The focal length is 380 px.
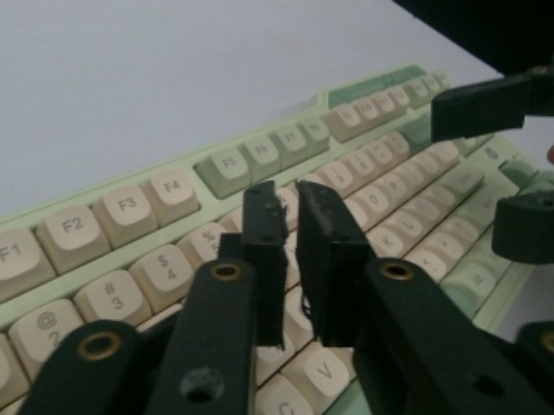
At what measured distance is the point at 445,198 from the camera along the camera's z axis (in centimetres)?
20.3

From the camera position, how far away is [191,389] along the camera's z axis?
4.8 centimetres

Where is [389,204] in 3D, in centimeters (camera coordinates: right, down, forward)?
(5.4, -0.2, 18.7)

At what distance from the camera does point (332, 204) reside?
95 millimetres

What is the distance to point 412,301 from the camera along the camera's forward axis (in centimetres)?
6.7

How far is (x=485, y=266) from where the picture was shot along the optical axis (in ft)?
0.595

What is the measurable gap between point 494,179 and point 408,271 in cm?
19.8

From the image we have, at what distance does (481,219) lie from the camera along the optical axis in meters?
0.202

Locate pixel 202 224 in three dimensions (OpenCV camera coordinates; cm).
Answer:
(-2.9, 0.7, 14.2)

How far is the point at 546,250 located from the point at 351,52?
0.284 m

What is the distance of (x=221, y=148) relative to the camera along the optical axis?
16.2 centimetres

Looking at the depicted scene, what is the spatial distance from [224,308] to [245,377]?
0.57 inches

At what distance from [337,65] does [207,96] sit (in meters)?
0.142

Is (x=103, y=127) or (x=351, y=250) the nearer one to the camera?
(x=351, y=250)

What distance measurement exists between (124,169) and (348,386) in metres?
0.139

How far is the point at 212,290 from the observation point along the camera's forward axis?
0.221 ft

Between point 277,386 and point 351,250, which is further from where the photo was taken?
point 277,386

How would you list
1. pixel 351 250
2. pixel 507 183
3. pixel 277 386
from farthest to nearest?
pixel 507 183, pixel 277 386, pixel 351 250

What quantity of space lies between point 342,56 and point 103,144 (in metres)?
0.242

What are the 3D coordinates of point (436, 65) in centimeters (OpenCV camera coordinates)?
(16.6, -14.9, 40.6)

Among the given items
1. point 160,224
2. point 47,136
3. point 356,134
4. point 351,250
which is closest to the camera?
point 351,250

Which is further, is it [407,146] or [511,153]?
[511,153]

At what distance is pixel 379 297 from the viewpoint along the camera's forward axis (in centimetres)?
6.8
